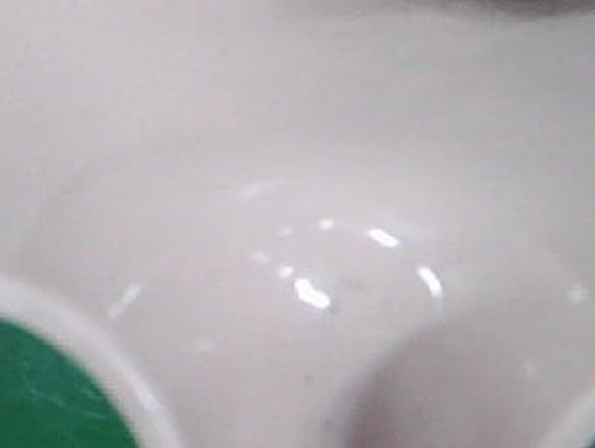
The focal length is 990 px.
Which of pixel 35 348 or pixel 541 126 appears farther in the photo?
pixel 35 348

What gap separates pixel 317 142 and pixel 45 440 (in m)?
0.092

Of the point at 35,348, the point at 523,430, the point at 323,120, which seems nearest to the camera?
the point at 523,430

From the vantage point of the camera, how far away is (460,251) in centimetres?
11.2

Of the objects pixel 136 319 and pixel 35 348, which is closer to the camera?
pixel 136 319

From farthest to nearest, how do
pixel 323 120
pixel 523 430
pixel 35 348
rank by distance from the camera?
pixel 35 348
pixel 323 120
pixel 523 430

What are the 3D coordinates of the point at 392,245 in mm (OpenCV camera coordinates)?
(11, 2, 114)

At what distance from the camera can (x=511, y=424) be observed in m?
0.102

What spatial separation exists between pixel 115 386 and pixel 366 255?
0.113 ft

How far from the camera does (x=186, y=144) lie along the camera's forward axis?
119mm

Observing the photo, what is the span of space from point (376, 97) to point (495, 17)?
2.2 centimetres

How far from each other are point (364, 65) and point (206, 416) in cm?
5.4

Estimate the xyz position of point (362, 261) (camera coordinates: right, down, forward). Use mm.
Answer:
(7, 4, 112)

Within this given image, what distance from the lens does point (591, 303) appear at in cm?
10.5

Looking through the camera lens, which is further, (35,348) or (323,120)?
(35,348)

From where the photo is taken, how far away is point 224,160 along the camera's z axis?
0.120 meters

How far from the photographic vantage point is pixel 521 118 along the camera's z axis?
119mm

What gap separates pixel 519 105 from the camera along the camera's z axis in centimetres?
12.1

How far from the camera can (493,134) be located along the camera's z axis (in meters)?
0.118

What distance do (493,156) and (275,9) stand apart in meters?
0.041

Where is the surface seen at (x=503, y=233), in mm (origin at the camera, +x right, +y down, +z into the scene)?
(23, 1, 110)

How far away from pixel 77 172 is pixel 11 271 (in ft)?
0.043

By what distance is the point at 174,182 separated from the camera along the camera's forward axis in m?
0.116
